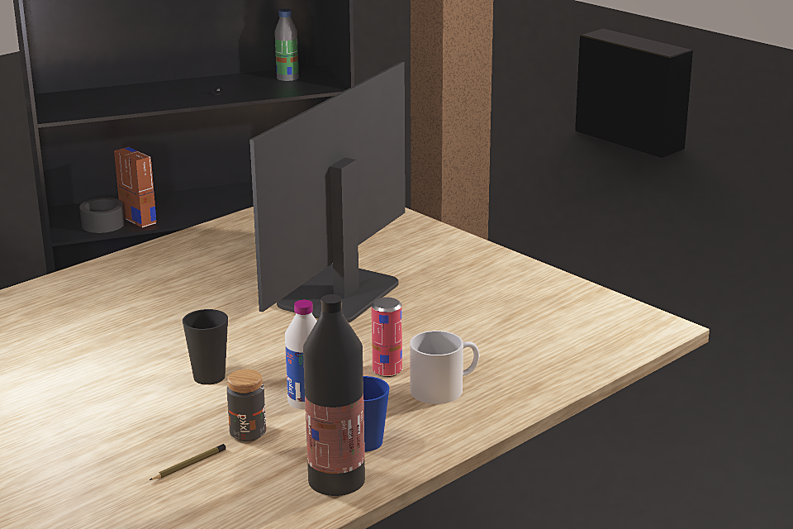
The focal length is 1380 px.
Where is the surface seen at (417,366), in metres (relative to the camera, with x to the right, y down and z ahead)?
(0.036, 0.172, 2.326)

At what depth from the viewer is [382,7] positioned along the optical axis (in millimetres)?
7393

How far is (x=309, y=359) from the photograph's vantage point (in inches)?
79.25

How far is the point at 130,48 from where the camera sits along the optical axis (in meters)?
3.241

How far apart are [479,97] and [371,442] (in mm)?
2253

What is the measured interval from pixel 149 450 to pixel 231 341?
38.3 cm

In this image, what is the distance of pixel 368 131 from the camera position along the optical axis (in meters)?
2.692

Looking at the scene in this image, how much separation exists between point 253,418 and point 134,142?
1.307 meters

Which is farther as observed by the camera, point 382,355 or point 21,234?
point 21,234

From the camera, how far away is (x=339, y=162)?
260.7 cm

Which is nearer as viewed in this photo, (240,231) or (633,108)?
(240,231)

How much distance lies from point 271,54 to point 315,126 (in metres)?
0.895

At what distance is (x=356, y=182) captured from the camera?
2638 mm

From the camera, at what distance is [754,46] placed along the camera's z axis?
6644 mm

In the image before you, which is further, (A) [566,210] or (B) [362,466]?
(A) [566,210]

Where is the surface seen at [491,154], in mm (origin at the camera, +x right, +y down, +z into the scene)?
(363, -420, 5300)

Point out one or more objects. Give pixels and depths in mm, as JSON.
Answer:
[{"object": "cup", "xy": [206, 345], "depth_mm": 2364}, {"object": "can", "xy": [387, 336], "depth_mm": 2389}]

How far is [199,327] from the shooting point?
7.947 ft
